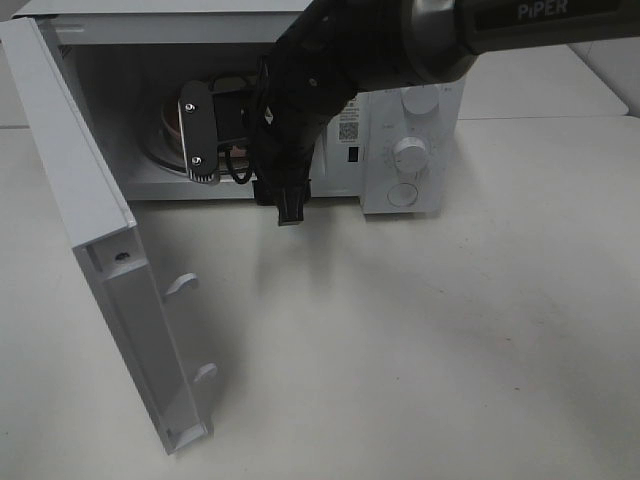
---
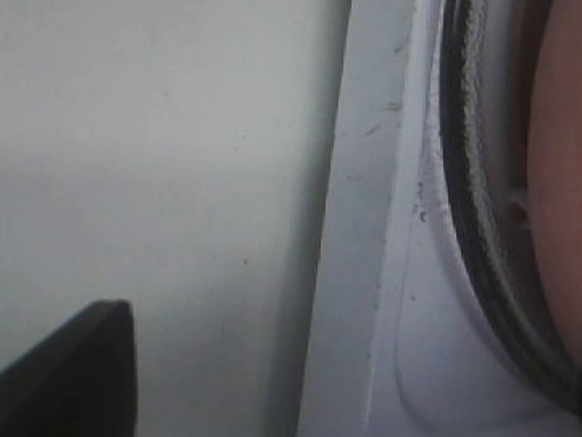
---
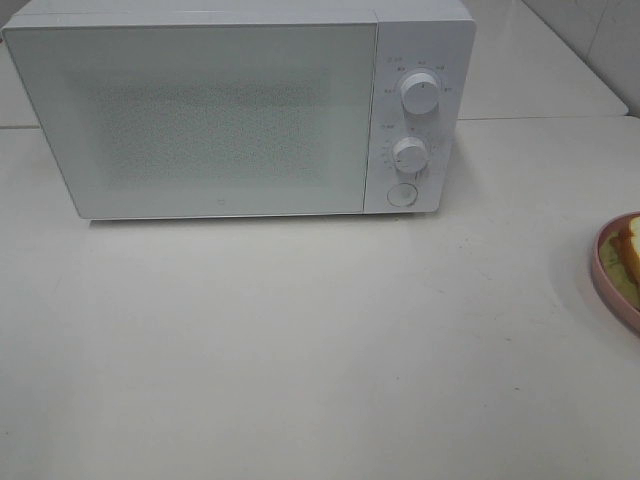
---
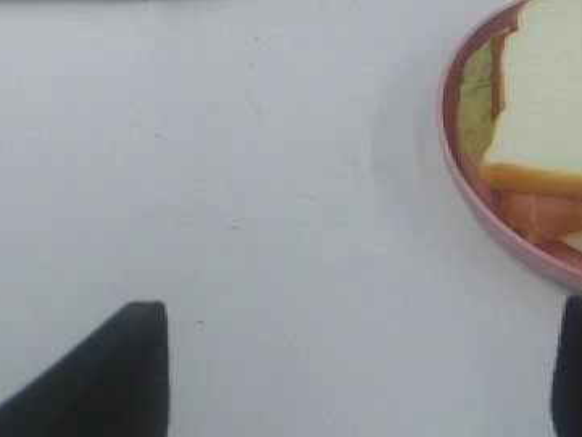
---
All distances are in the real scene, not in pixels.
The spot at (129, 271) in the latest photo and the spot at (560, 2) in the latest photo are 0.268 metres apart.
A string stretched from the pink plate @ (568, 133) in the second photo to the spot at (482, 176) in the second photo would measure 0.030 metres.
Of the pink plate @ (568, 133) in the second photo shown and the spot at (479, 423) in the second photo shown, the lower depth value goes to the pink plate @ (568, 133) in the second photo shown.
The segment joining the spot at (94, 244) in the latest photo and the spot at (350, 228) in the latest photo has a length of 0.132 metres.
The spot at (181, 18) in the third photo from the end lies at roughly 0.212 metres from the camera.
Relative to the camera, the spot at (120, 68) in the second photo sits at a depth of 0.206 metres.
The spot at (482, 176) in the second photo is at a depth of 0.208 metres.
